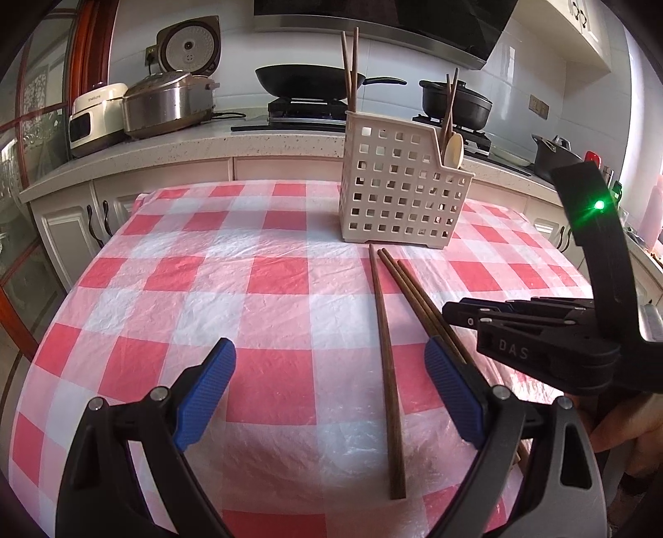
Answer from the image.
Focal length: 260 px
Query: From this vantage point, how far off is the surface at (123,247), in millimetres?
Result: It's roughly 256 mm from the lens.
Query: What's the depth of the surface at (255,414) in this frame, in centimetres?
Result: The surface at (255,414) sits about 13.5 cm away.
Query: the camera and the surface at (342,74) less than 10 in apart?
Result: No.
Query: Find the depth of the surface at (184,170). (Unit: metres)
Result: The depth is 0.410 m.
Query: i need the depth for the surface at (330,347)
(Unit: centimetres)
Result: It's roughly 18.2 cm from the lens.
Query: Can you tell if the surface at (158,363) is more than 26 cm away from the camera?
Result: No.
